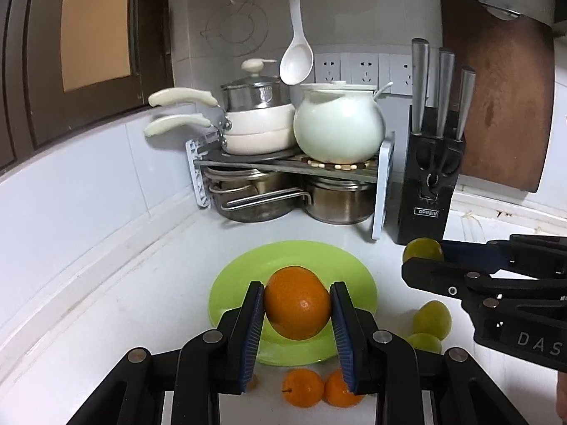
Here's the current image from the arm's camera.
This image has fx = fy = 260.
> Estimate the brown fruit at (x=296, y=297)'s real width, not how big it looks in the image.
approx. 2.9 centimetres
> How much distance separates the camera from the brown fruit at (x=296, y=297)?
approx. 10.5 centimetres
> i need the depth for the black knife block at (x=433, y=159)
approx. 32.0 centimetres
